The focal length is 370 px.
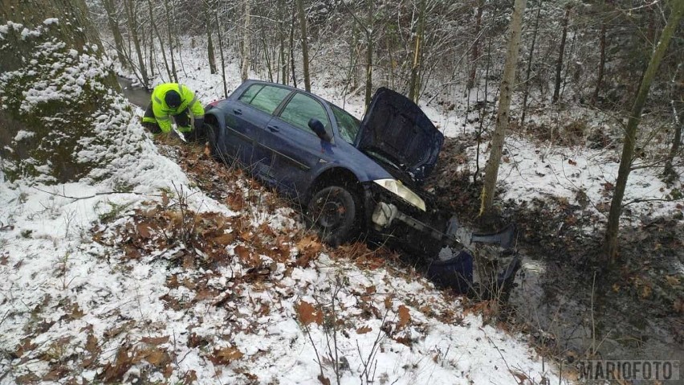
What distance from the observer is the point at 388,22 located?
531 inches

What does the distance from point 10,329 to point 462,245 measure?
402 cm

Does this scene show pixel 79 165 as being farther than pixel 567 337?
No

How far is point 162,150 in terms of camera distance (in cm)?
493

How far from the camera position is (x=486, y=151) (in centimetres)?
958

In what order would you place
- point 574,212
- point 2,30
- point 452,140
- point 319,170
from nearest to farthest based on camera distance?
point 2,30
point 319,170
point 574,212
point 452,140

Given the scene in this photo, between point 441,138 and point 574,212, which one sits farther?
point 574,212

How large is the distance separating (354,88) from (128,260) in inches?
549

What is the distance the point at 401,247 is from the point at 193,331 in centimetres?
276

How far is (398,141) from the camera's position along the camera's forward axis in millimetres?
5102

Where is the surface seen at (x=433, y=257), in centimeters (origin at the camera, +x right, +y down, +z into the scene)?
(113, 80, 457)

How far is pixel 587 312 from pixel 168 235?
5053 millimetres

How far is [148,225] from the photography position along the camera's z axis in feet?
10.7

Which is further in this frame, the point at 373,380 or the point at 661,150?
the point at 661,150

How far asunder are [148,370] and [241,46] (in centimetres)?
1952

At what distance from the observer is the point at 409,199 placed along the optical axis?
4.34m

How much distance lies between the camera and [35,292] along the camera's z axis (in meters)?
2.52

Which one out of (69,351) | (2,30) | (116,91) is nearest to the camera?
(69,351)

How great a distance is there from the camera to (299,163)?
4.93 meters

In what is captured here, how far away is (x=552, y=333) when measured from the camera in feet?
13.8

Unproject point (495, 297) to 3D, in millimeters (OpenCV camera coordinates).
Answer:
(1716, 1174, 4137)

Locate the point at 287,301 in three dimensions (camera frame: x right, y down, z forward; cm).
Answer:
(-45, 91, 309)

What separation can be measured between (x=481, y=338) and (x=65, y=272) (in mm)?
3632
